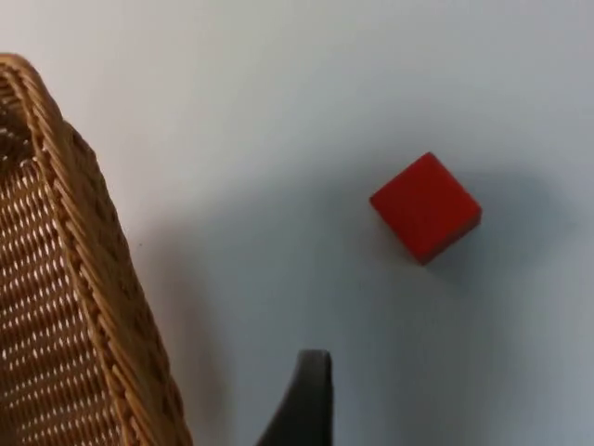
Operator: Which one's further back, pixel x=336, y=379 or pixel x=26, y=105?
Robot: pixel x=336, y=379
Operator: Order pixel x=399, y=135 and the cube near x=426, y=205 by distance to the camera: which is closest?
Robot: the cube near x=426, y=205
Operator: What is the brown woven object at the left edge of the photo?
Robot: It is a wicker-style basket, only partly in view.
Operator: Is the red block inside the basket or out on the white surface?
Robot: The red block is out on the white surface.
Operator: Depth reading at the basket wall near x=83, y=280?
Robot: 12.3 inches
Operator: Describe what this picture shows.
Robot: A red cube sits on a plain white surface to the right of a brown woven basket, with a blurry dark gripper tip at the bottom edge.
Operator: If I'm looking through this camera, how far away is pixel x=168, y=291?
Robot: 17.4 inches
